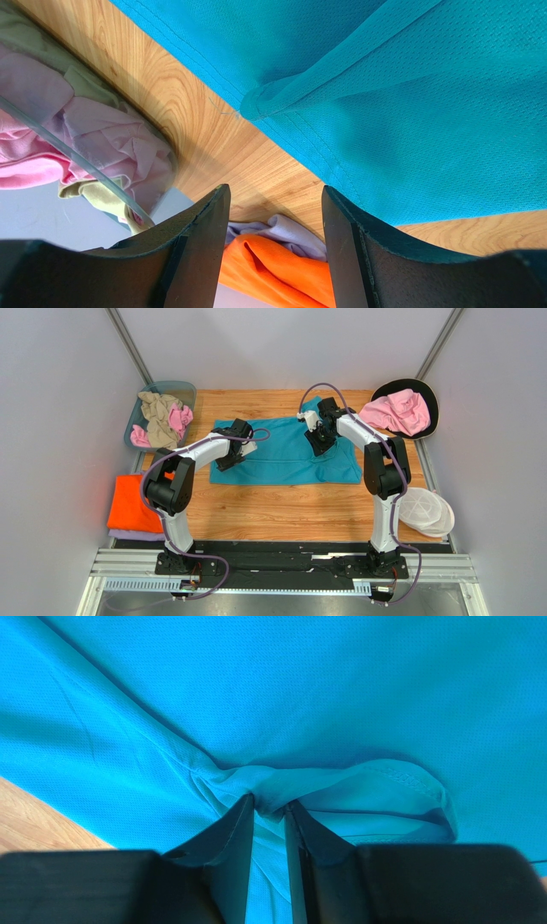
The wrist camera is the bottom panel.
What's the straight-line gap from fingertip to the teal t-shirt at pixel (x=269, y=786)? The gap from the gripper tips to the teal t-shirt at pixel (x=269, y=786) is around 0.4 inches.
